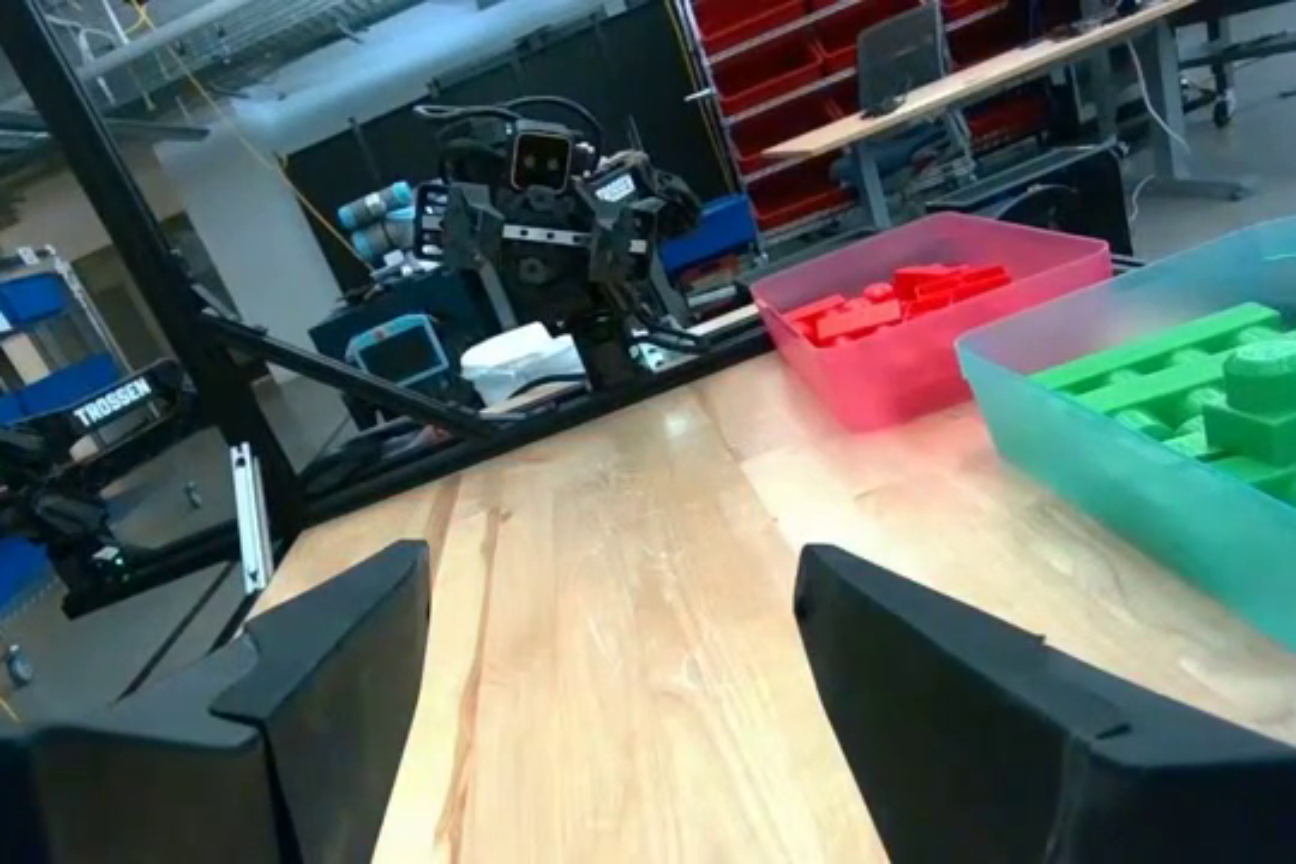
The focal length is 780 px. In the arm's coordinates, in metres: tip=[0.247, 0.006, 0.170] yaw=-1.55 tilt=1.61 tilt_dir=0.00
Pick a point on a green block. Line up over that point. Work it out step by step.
Green block: at (1206, 334)
Spot straight below the gripper: below the image
Offset right in the image ≈ 0.287 m
Offset up in the image ≈ 0.293 m
Image right, in the arm's axes = (cos(yaw), sin(yaw)) = (cos(-1.55), sin(-1.55)) = (0.021, -1.000)
Image up, in the arm's axes = (-sin(yaw), cos(yaw)) = (1.000, 0.021)
Move = offset right × image right + offset up × image up = 0.287 × (0.021, -1.000) + 0.293 × (1.000, 0.021) = (0.299, -0.281) m
New position = tip + move = (0.247, 0.006) + (0.299, -0.281) = (0.546, -0.275) m
Length of the move = √(0.299² + (-0.281)²) = 0.410 m
Lined up to begin with (within 0.02 m)? 0.410 ≥ 0.02, so no
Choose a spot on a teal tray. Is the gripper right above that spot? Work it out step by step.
Teal tray: at (1215, 529)
Spot straight below the gripper: below the image
Offset right in the image ≈ 0.176 m
Offset up in the image ≈ 0.148 m
Image right, in the arm's axes = (cos(yaw), sin(yaw)) = (cos(-1.55), sin(-1.55)) = (0.021, -1.000)
Image up, in the arm's axes = (-sin(yaw), cos(yaw)) = (1.000, 0.021)
Move = offset right × image right + offset up × image up = 0.176 × (0.021, -1.000) + 0.148 × (1.000, 0.021) = (0.152, -0.173) m
New position = tip + move = (0.247, 0.006) + (0.152, -0.173) = (0.399, -0.167) m
Length of the move = √(0.152² + (-0.173)²) = 0.230 m
Lined up (within 0.02 m)? 0.230 ≥ 0.02, so no
